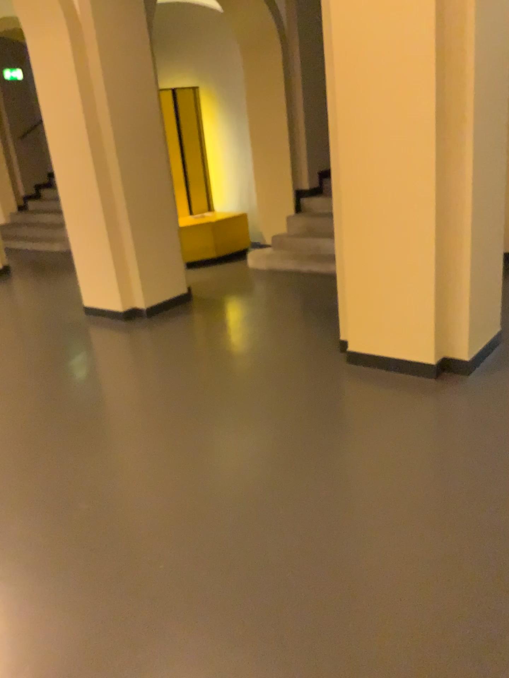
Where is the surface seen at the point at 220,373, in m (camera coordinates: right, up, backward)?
(-0.21, -0.26, -3.58)

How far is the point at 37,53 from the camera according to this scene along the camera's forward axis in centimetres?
435

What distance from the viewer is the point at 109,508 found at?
236cm

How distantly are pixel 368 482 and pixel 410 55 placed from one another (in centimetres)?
199

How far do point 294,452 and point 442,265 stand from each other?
1.28 m

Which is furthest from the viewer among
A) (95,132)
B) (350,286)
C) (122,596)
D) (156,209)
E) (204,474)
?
(156,209)

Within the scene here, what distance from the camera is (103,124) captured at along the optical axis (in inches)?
173

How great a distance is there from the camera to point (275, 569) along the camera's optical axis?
6.35ft

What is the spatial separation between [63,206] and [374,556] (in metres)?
3.99

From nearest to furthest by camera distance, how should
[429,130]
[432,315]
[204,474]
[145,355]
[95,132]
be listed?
[204,474] → [429,130] → [432,315] → [145,355] → [95,132]

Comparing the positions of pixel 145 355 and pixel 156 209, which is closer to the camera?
pixel 145 355

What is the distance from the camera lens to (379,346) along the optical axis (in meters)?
3.36

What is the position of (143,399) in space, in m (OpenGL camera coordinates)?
(-0.64, -0.40, -3.32)

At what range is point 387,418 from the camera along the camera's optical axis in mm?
2828

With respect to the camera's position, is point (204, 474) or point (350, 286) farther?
point (350, 286)

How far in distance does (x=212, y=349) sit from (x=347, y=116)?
1777 millimetres

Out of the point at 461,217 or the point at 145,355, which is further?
the point at 145,355

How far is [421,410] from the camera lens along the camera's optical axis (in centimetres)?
287

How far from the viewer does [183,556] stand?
2045 mm

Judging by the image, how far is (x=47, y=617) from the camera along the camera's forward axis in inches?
72.6

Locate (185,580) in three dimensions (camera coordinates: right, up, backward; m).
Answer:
(-0.23, -0.84, -1.93)

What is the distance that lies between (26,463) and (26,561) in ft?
2.48

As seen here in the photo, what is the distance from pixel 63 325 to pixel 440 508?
364cm
